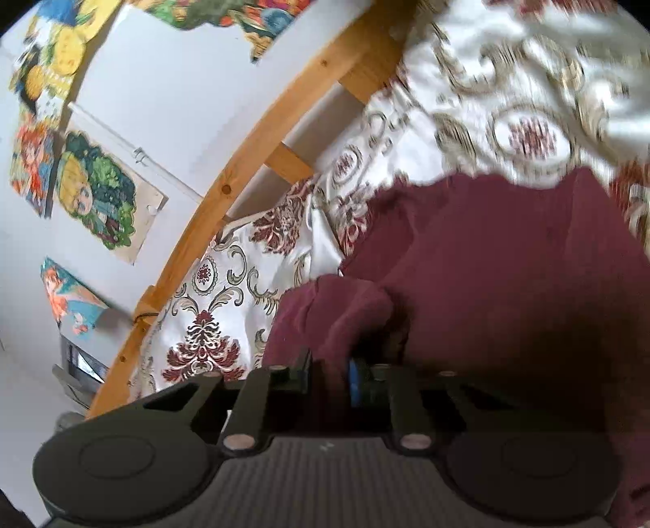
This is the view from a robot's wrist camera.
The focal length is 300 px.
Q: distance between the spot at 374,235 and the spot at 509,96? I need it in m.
Best guess: 0.175 meters.
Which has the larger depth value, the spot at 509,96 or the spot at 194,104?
That's the spot at 194,104.
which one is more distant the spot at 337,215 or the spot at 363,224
The spot at 337,215, I'd say.
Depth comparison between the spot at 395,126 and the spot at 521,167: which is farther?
My answer is the spot at 395,126.
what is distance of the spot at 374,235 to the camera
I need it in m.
0.263 meters, roughly.
